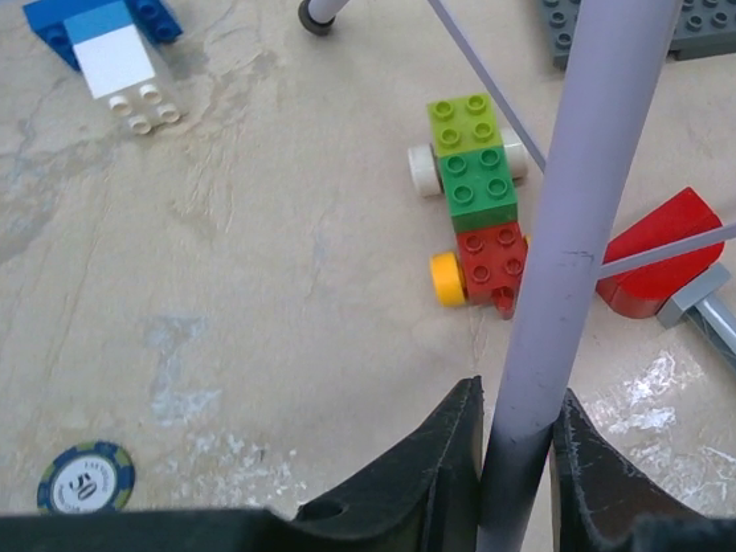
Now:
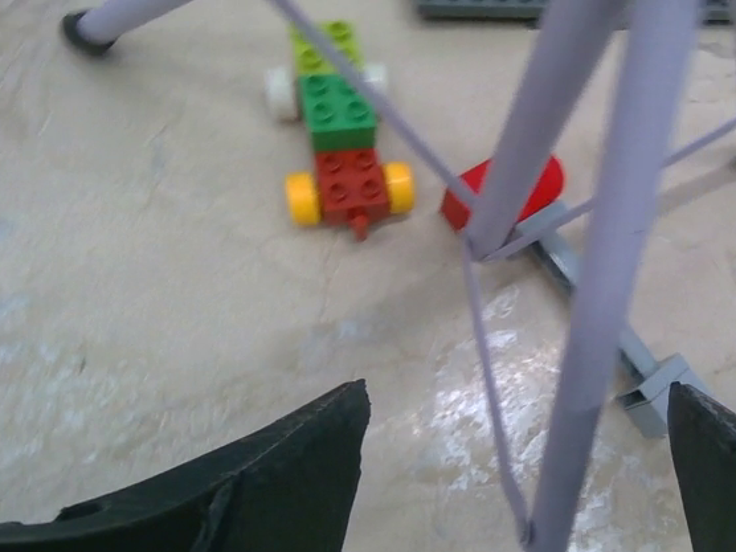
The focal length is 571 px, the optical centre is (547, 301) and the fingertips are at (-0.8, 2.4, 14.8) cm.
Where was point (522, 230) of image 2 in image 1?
[680, 303]
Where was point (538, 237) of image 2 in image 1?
[694, 304]
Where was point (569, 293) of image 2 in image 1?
out of view
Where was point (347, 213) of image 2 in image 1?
[491, 294]
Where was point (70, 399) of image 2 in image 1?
[253, 486]
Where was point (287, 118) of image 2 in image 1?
[431, 194]
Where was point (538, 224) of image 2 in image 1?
[696, 293]
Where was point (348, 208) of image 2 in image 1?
[492, 289]
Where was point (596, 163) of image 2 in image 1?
out of view
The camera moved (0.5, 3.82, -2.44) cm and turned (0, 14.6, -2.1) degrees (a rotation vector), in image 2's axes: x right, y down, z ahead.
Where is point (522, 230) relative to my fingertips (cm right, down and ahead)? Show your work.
Same point in image 1: (680, 303)
Lens distortion: small
Without the rotation = (680, 303) rotated by (0, -14.6, 2.1) degrees = (532, 305)
Parallax in y = 305 − 230 = 75 px
Pixels from centre = 305 − 301 = 4 px
Depth = (focal length × move down − pixels from centre × move ahead) ÷ parallax = (571 × 3.82 − 4 × (-2.44)) ÷ 75 = (2181.22 − (-9.76)) ÷ 75 = 2190.98 ÷ 75 = 29.2 cm
Right of the camera = (x − centre x) × depth ÷ focal length = (522 − 547) × 29.2 ÷ 571 = -1.3 cm
Down from the camera = (y − centre y) × depth ÷ focal length = (230 − 301) × 29.2 ÷ 571 = -3.6 cm
From the fingertips = (right, down, depth) − fingertips = (-1.3, -3.6, 29.2) − (-0.8, 2.4, 14.8) = (-0.5, -6.0, 14.4) cm
Between the fingers? no
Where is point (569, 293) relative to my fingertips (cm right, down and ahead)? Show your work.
Same point in image 1: out of view, so can't triangulate
Depth by eye ≈ 31.2 cm
Right of the camera = (x − centre x) × depth ÷ focal length = (569 − 547) × 31.2 ÷ 571 = 1.2 cm
Down from the camera = (y − centre y) × depth ÷ focal length = (293 − 301) × 31.2 ÷ 571 = -0.4 cm
From the fingertips = (right, down, depth) − fingertips = (1.2, -0.4, 31.2) − (-0.8, 2.4, 14.8) = (2.0, -2.8, 16.4) cm
Between the fingers? no
